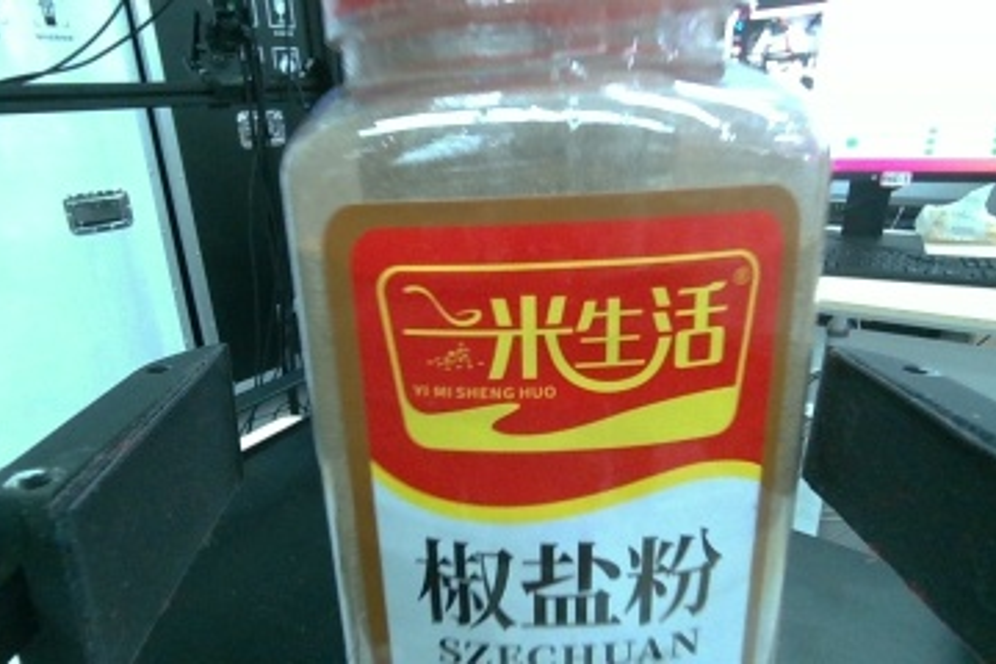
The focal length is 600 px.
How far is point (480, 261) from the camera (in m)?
0.071
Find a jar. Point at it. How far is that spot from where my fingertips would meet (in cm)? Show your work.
Where the fingertips would meet: pixel (511, 366), depth ≈ 11.2 cm
Jar: pixel (557, 175), depth ≈ 6.9 cm
Ahead = object depth - fingertip depth = 6.9 - 11.2 = -4.3 cm
Right of the fingertips ≈ 0.2 cm
Down from the fingertips ≈ -2.5 cm
Total distance = √(ahead² + right² + down²) = √((-4.3)² + 0.2² + (-2.5)²) = 5.0 cm
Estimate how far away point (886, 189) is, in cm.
129.0
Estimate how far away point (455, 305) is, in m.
0.073
